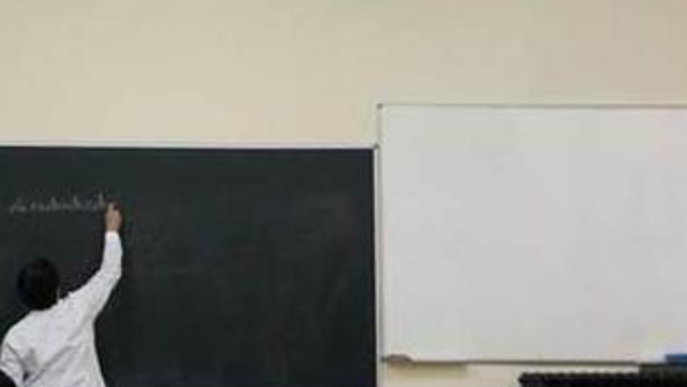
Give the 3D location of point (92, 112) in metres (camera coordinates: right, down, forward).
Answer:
(-1.29, -0.42, 5.99)

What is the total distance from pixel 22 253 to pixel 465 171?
2286mm

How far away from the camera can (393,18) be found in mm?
6199

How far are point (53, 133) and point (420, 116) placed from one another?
74.0 inches

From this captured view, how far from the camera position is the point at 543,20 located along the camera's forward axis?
6.29 meters

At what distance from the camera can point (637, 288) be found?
6.21m

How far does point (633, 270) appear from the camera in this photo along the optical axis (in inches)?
245

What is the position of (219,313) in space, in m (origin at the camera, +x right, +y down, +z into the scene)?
(-0.63, 0.61, 5.99)

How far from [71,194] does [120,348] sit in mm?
820

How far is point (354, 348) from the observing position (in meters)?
6.06

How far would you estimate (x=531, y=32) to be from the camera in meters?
6.28

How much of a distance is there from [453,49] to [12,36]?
228 centimetres

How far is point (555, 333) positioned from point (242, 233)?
162 centimetres

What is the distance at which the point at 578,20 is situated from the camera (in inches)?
248

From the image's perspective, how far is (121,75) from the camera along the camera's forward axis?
19.7 feet

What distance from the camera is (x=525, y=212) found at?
619 cm

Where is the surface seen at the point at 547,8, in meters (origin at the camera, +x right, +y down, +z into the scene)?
(1.03, -0.95, 6.29)

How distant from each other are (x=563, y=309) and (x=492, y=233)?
0.50 m
